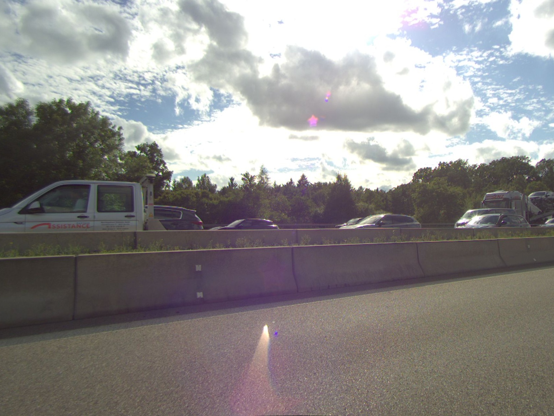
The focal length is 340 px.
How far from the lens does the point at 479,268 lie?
877 cm

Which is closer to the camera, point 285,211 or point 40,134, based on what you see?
point 40,134

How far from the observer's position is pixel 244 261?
610cm

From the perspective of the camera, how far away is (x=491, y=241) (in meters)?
9.63

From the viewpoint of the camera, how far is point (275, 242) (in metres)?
7.31

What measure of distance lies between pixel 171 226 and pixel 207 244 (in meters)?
1.50

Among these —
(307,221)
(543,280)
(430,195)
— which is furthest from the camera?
(430,195)

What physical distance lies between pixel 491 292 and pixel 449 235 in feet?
12.9

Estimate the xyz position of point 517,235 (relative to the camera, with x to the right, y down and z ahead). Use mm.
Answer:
(7643, 857, 10369)

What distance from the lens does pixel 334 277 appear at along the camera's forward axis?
6755 millimetres

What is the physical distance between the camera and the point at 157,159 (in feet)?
221

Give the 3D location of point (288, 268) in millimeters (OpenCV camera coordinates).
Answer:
(230, 1103, 6469)

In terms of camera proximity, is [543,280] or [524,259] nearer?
[543,280]

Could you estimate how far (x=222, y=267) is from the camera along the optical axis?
19.3 ft

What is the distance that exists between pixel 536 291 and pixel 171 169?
67.2 metres

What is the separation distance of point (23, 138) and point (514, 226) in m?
32.8

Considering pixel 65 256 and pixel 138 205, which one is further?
pixel 138 205

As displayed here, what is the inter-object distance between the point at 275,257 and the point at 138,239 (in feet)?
8.43

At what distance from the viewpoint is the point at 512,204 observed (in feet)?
91.4

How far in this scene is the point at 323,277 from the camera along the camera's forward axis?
21.9 ft

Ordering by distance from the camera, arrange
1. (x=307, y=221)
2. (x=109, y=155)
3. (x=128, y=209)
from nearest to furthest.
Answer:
(x=128, y=209), (x=109, y=155), (x=307, y=221)

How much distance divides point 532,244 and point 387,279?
6.84 m

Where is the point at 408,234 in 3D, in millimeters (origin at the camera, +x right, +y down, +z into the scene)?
(3885, 752, 9850)
